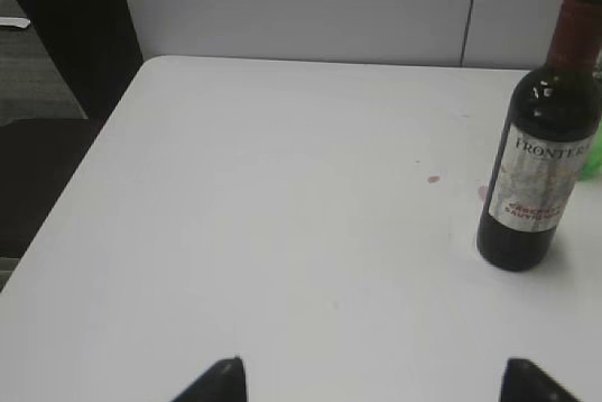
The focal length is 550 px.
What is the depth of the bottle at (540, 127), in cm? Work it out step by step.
Real size ~ 5.5 cm
Edges: (507, 117), (589, 144)
Size in pixels = sqrt((589 - 507)**2 + (144 - 117)**2) = 86 px
Distance from the camera = focal length * real size / size in pixels = 550 * 5.5 / 86 = 35.2 cm
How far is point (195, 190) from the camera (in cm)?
52.2
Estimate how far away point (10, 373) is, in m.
0.384
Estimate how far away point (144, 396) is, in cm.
37.3
